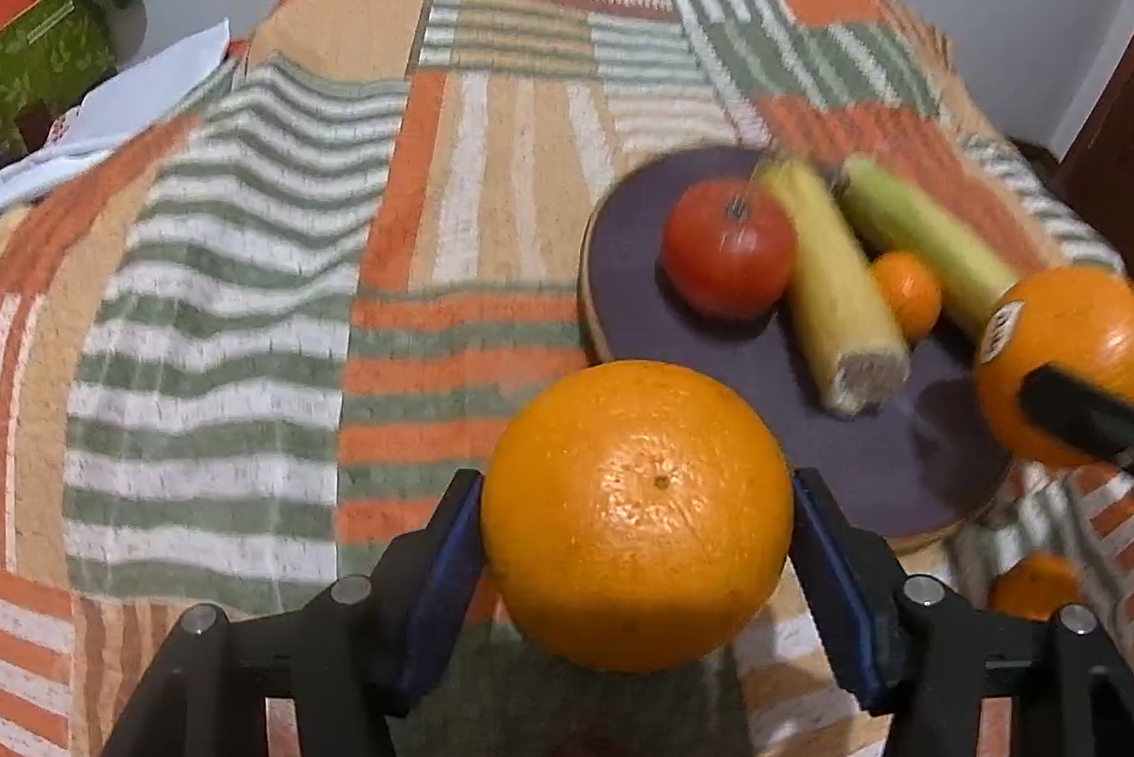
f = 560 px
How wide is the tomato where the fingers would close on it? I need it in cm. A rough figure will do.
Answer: 5 centimeters
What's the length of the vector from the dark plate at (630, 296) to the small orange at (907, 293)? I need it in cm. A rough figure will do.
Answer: 11 centimeters
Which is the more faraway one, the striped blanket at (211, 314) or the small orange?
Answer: the small orange
